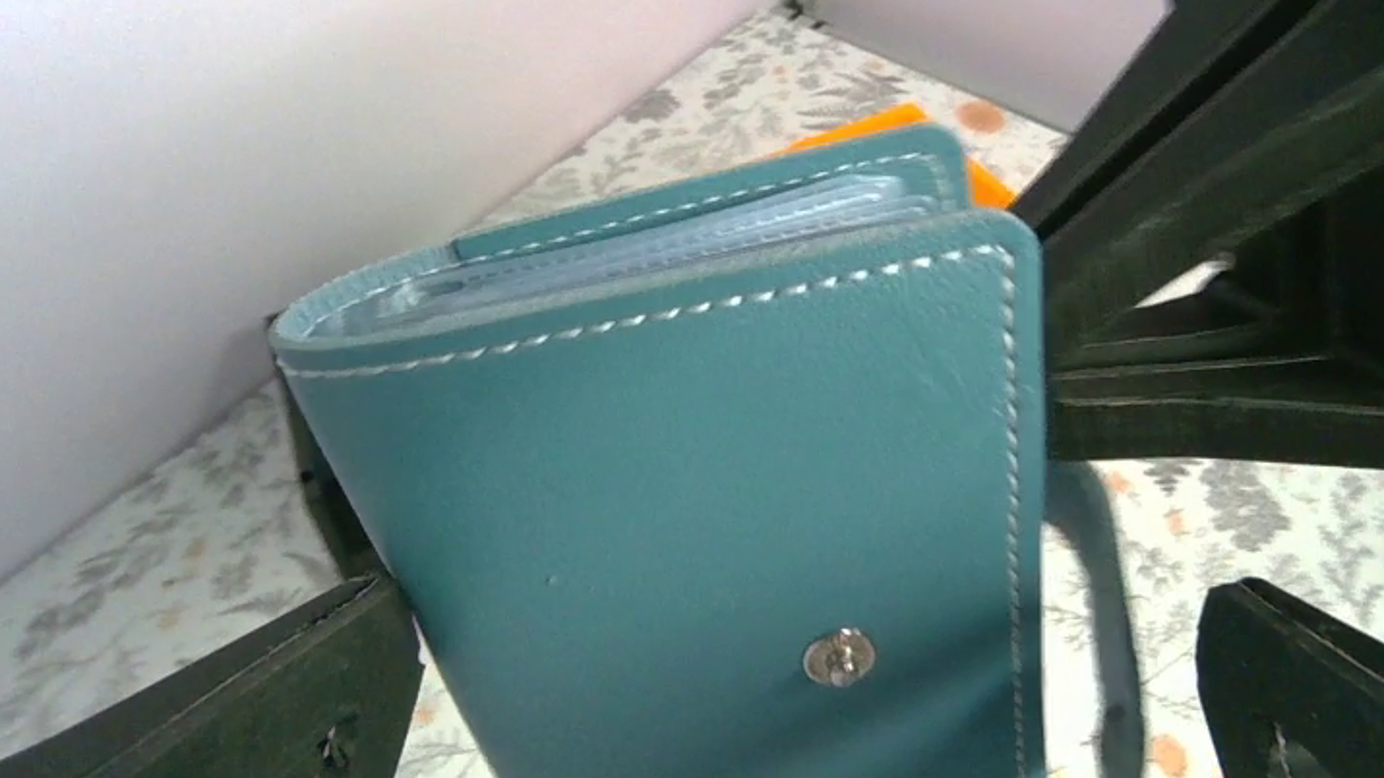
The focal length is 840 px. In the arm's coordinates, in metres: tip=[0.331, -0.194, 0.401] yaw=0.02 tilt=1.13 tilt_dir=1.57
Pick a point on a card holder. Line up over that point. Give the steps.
Card holder: pixel (684, 453)
Spot straight below the gripper: (809, 623)
Gap right in the picture ≈ -0.013 m
Gap up in the picture ≈ 0.009 m
Picture right, in the arm's axes = (cos(yaw), sin(yaw)) = (cos(0.02), sin(0.02)) = (1.000, 0.020)
Picture up, in the arm's axes = (-sin(yaw), cos(yaw)) = (-0.020, 1.000)
Move = gap right × picture right + gap up × picture up = -0.013 × (1.000, 0.020) + 0.009 × (-0.020, 1.000) = (-0.013, 0.009) m
Target = tip + move = (0.331, -0.194) + (-0.013, 0.009) = (0.318, -0.185) m
Distance to move = √((-0.013)² + 0.009²) = 0.016 m
Already lined up (within 0.02 m)? 0.016 < 0.02, so yes
